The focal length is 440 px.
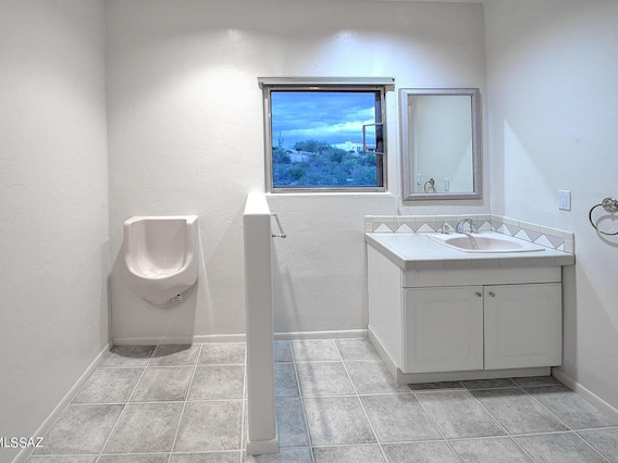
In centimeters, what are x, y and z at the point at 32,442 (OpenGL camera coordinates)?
(-123, -94, -193)

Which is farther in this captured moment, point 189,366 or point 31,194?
point 189,366

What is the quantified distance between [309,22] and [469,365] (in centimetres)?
251

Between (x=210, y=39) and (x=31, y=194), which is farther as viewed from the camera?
(x=210, y=39)

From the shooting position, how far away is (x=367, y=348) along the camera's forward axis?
10.3 ft

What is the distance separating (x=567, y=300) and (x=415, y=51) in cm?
197

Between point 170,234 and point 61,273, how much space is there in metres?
0.88

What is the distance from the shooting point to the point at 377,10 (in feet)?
10.5

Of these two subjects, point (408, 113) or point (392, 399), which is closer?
point (392, 399)

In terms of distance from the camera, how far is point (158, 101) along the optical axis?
3.09m

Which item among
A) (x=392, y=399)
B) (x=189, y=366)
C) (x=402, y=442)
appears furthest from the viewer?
(x=189, y=366)

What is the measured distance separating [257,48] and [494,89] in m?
1.72

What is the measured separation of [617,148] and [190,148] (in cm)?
252

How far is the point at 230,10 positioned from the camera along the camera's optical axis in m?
3.10

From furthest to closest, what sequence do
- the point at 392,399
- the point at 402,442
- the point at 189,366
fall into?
the point at 189,366 > the point at 392,399 > the point at 402,442

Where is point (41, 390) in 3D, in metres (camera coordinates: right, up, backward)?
(-1.26, -0.75, -2.05)

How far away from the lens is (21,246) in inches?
75.9

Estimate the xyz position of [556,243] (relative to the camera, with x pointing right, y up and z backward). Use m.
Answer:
(1.42, -0.07, -2.56)

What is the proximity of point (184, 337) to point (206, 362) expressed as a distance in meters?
0.41

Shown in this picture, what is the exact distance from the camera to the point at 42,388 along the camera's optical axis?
6.78ft

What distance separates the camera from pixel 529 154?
2.80 meters

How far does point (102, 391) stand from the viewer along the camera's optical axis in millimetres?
2497

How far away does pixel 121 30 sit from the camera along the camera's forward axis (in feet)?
9.98
